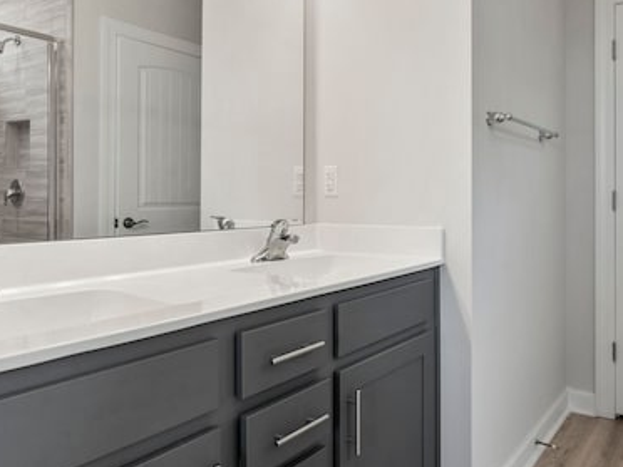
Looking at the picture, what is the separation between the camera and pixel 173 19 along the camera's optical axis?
170cm

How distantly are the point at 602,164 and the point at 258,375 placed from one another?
2.15m

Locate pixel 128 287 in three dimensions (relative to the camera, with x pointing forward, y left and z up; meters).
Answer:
(1.41, 0.43, -0.13)

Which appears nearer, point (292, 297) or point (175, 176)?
point (292, 297)

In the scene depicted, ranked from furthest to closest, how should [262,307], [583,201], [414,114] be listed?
1. [583,201]
2. [414,114]
3. [262,307]

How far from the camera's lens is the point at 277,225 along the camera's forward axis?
1.89 meters

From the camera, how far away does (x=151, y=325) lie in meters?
0.92

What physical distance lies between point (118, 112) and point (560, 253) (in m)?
2.04

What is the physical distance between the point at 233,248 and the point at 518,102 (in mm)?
1193

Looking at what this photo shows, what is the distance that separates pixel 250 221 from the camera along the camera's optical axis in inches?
75.9

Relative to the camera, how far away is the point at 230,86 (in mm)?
1881

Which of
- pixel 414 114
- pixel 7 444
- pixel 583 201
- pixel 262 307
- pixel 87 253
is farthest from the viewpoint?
pixel 583 201

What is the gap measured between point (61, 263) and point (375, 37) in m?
1.21

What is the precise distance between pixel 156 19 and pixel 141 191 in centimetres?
50

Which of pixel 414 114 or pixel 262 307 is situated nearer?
pixel 262 307

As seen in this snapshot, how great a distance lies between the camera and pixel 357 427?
1370mm

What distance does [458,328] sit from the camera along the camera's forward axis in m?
1.72

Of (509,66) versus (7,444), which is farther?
(509,66)

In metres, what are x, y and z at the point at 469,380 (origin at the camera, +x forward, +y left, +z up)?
(1.71, -0.51, -0.47)

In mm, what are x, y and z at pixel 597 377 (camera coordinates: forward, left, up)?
(2548, -1408, -712)

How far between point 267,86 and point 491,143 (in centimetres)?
81

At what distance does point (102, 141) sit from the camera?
153cm

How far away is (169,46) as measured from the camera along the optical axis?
1697mm
